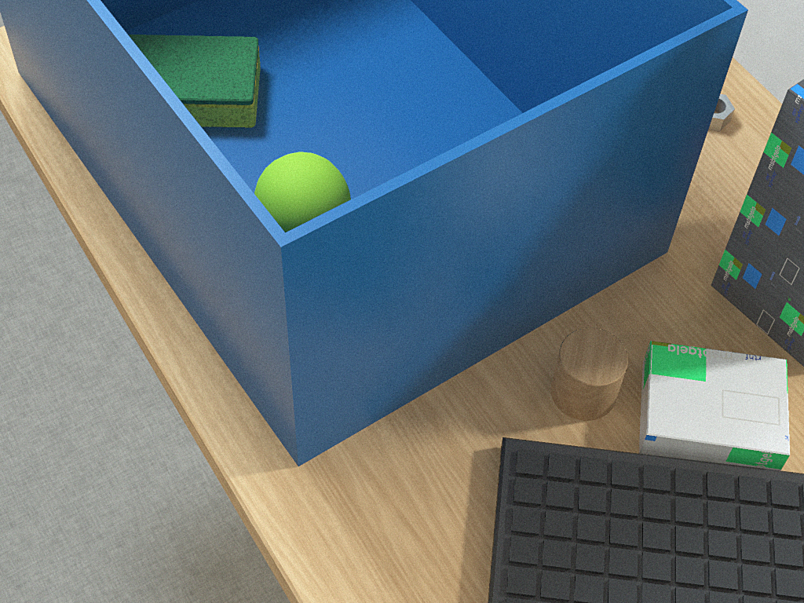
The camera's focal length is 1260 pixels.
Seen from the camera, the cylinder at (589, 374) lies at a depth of 76.4 centimetres.
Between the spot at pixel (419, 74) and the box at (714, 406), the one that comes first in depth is the box at (714, 406).
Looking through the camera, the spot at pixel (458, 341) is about 77.8 centimetres away.
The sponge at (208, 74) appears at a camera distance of 91.3 centimetres.
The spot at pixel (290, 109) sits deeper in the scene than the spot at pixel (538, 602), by 22.6 centimetres.
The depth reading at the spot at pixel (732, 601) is 71.1 centimetres.
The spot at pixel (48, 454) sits 147.6 centimetres from the camera.
